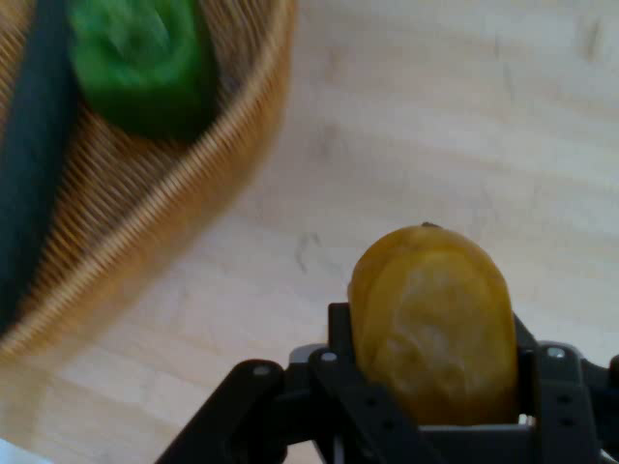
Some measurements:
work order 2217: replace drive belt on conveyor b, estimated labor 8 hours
Question: What's the depth to the surface at (189, 82) in centimetres?
Answer: The camera is 30.1 centimetres from the surface at (189, 82).

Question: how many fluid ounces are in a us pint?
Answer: there are 16 fluid ounces in a us pint.

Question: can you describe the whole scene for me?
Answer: a light wood surface fills most of the view, with a woven basket in the upper left holding a green pepper and a long dark green vegetable. at the bottom right, black gripper jaws are holding a rounded, shiny yellow-brown object.

Question: Give the depth of the pepper at (145, 63) relative to the camera. I need it in centimetres.
Answer: Estimated at 29.4 centimetres.

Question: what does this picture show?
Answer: a black gripper holds a rounded yellow-brown item over a light wooden surface, next to a basket with green produce in it.

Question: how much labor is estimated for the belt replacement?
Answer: 8 hours

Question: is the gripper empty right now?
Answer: no, it's holding a rounded yellow-brown object.

